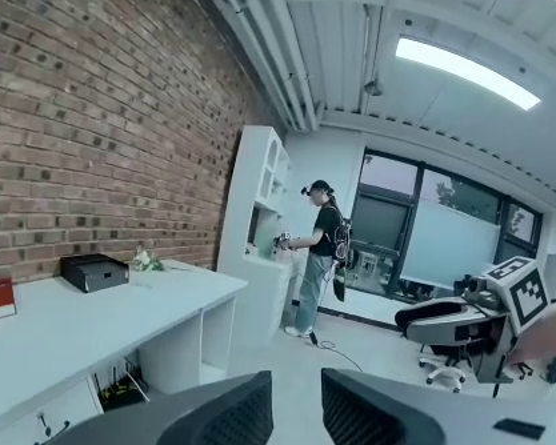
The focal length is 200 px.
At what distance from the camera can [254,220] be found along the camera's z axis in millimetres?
2290

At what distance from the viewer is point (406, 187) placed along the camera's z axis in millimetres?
2802

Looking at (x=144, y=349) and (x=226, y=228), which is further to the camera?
(x=226, y=228)

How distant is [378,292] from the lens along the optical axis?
2.71 meters

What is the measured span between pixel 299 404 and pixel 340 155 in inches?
114.66

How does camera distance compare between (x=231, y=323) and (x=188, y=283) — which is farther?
(x=231, y=323)

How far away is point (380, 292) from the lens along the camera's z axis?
2696 mm

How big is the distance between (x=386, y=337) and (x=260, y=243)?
6.648 feet

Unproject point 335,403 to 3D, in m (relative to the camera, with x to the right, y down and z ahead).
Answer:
(0.028, 0.090, 0.073)

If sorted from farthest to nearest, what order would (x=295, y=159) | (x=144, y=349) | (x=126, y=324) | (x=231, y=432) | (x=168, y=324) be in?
(x=295, y=159)
(x=144, y=349)
(x=168, y=324)
(x=126, y=324)
(x=231, y=432)

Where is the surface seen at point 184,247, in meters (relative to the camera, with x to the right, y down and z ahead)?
(-0.683, 0.161, 1.409)

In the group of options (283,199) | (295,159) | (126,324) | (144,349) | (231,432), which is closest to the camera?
(231,432)

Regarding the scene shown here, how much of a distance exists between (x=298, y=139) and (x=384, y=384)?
3169 millimetres

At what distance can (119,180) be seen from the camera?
87.7 centimetres

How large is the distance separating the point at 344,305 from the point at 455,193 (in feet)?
8.27

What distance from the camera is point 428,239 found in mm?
2594

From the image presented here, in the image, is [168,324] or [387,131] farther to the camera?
[387,131]

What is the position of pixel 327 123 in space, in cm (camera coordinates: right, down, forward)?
(67.6, -143.8, 279.7)

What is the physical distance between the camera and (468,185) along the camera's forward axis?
2.54 meters

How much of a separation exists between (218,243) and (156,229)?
2.340 ft

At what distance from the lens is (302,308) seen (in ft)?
6.33

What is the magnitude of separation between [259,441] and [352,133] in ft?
10.69

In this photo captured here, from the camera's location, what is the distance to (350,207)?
2691 millimetres
